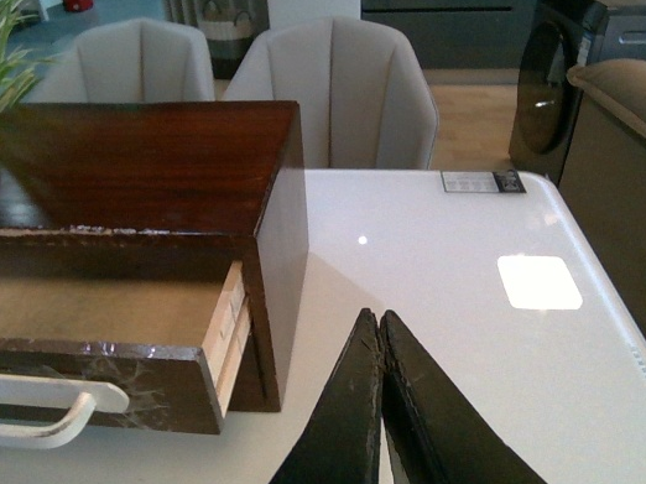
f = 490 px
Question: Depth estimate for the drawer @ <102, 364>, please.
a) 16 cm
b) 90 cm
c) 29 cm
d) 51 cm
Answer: c

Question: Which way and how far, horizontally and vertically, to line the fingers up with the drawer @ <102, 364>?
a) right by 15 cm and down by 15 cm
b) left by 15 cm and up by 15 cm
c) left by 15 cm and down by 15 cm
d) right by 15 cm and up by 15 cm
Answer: c

